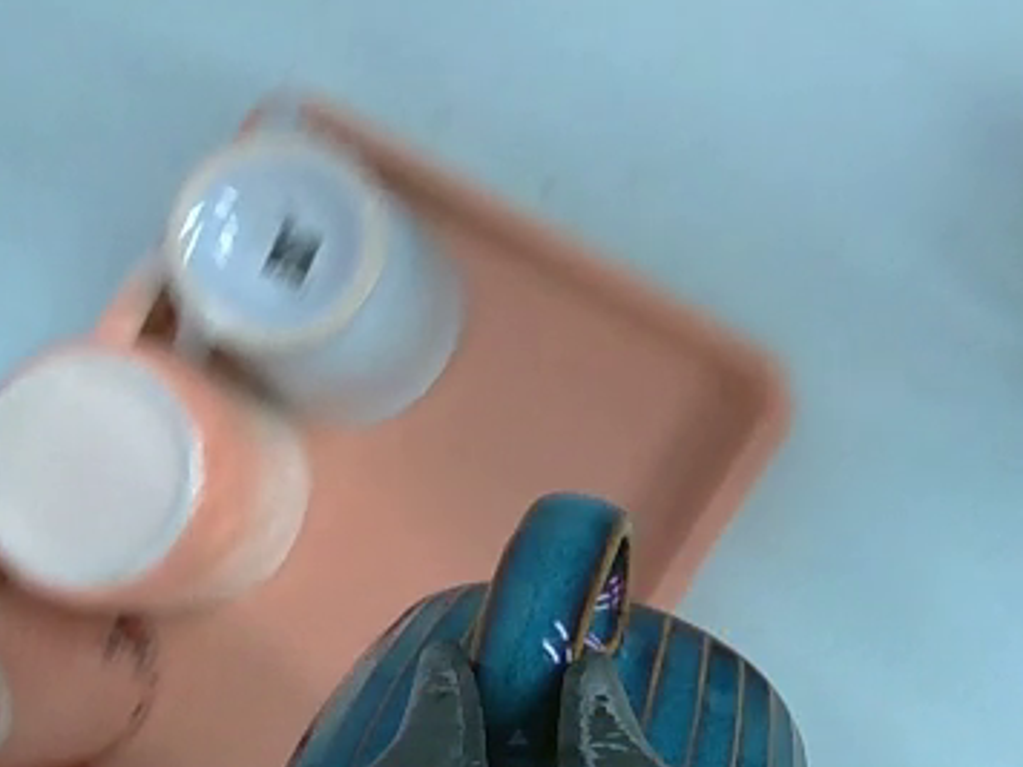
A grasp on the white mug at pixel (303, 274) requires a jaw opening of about 2.8 inches.
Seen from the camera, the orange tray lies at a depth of 16.3 inches.
